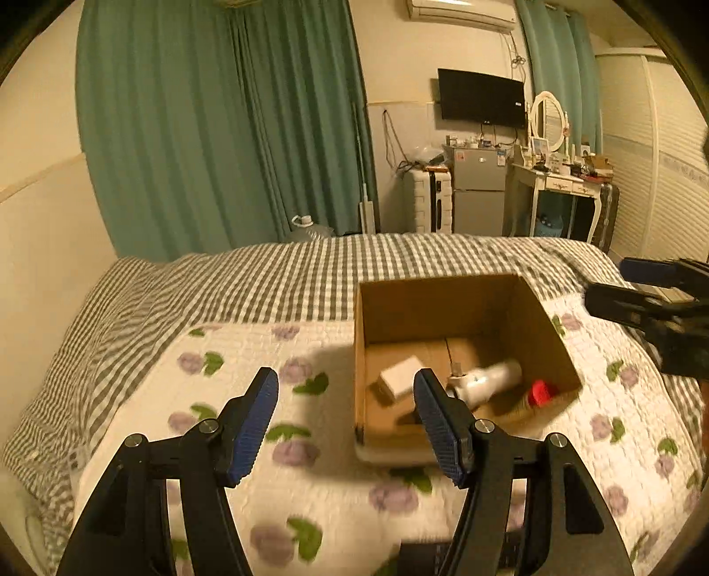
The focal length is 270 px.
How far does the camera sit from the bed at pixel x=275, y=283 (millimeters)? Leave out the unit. 509
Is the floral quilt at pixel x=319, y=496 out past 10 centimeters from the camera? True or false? True
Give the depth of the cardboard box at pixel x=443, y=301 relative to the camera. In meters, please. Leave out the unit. 0.34
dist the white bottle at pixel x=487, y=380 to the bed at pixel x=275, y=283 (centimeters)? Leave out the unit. 40
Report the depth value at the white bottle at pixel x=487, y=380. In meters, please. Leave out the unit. 0.27
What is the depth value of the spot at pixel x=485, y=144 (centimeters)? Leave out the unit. 147
